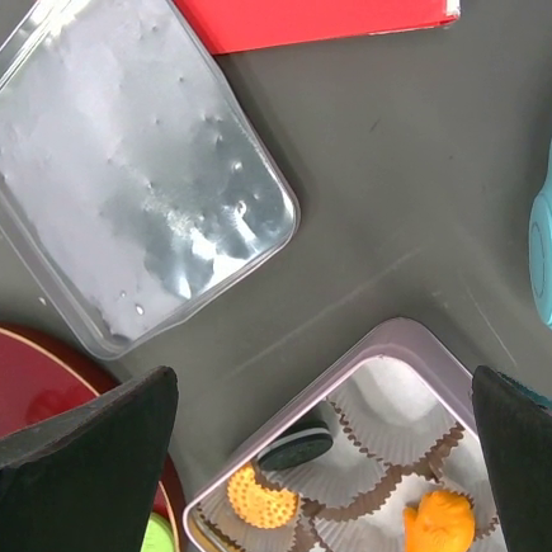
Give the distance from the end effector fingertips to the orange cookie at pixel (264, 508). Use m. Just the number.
0.210
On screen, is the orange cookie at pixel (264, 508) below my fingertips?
yes
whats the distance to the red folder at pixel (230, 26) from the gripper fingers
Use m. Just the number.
0.200
